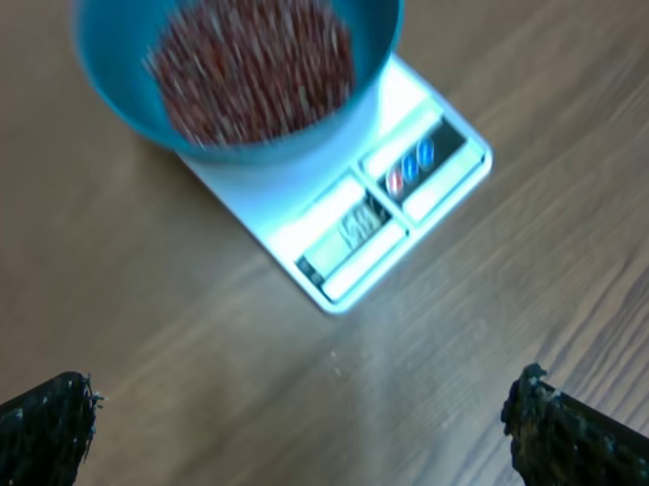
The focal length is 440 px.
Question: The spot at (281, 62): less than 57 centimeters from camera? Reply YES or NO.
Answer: YES

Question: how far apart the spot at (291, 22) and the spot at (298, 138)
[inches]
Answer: Best guess: 4.5 inches.

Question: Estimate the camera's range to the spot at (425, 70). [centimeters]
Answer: The depth is 32.4 centimeters.

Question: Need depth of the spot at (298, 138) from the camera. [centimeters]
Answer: Roughly 20.1 centimeters from the viewpoint.

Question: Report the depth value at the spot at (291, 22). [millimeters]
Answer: About 272 millimeters.

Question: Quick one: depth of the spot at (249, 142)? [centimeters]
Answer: That's 25.8 centimeters.

